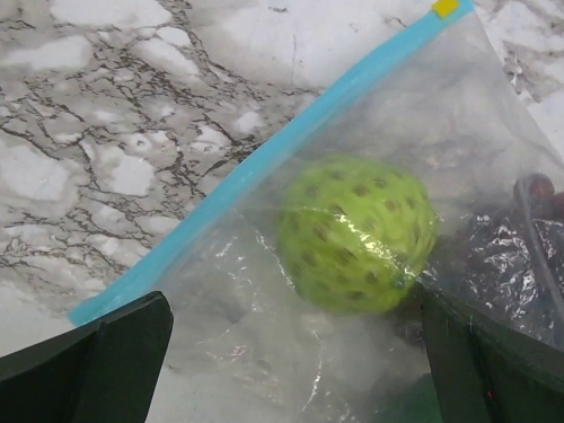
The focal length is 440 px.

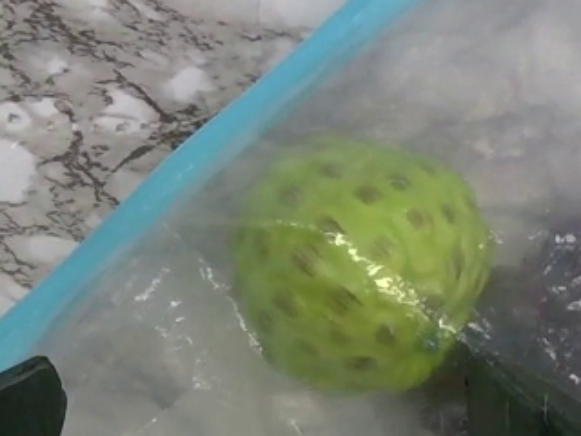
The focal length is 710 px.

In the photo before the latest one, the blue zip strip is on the left.
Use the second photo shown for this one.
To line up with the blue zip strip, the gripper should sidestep left.
